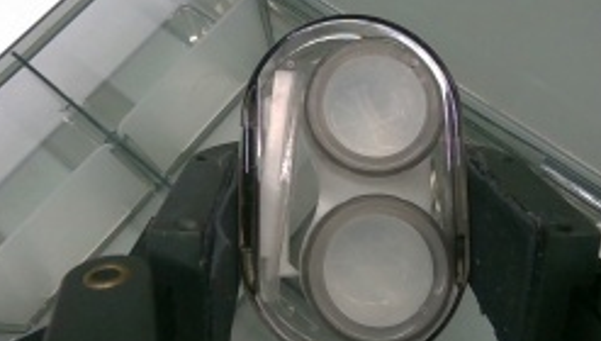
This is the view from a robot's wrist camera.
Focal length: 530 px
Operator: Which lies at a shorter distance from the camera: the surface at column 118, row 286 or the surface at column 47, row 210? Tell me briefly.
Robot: It looks like the surface at column 118, row 286 is nearer.
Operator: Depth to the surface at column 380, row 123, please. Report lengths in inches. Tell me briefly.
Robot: Looks like 3.2 inches.
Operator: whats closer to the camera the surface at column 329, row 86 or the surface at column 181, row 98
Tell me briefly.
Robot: The surface at column 329, row 86, by the look of it.
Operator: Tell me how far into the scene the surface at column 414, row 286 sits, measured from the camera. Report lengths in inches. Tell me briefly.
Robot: About 3.2 inches from the camera.
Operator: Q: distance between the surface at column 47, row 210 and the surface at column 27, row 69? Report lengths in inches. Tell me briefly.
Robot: Roughly 1.9 inches.
